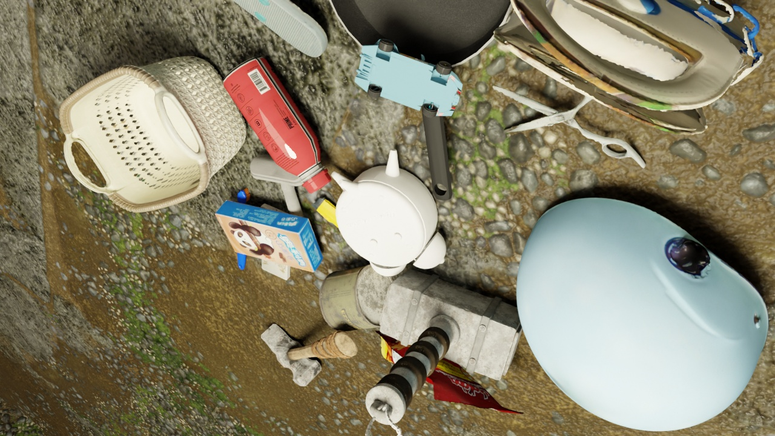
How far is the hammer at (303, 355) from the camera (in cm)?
89.0
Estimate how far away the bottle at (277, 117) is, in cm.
70.1
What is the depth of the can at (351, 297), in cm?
80.4
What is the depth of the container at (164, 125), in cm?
76.5
